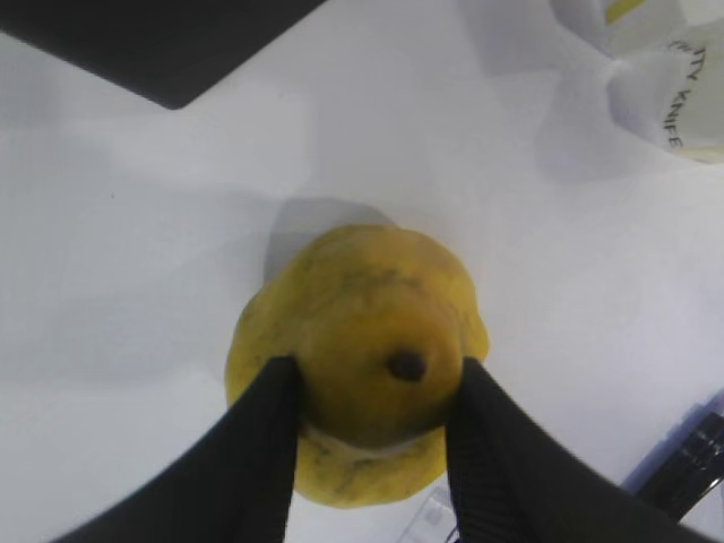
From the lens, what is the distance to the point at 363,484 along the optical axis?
129 mm

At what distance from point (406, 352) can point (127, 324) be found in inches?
4.45

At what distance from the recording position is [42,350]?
6.97 inches

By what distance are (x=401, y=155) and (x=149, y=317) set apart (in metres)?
0.094

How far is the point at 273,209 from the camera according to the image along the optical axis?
17.4cm

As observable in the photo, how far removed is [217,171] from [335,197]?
3.7 cm

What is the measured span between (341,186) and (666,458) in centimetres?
14.0

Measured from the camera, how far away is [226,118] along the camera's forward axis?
17.0 cm

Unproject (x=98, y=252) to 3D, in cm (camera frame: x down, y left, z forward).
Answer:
(0.0, 8.2, 17.4)

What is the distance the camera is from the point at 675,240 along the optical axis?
6.99 inches

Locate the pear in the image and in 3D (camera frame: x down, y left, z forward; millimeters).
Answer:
(356, 362), at (20, 1, 101)

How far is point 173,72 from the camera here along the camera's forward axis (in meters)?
0.142

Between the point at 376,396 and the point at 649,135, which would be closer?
the point at 376,396

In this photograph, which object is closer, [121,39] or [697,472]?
[121,39]

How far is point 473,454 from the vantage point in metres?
0.096

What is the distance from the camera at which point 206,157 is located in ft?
0.563

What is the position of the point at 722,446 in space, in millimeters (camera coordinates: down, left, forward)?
(61, -114, 177)
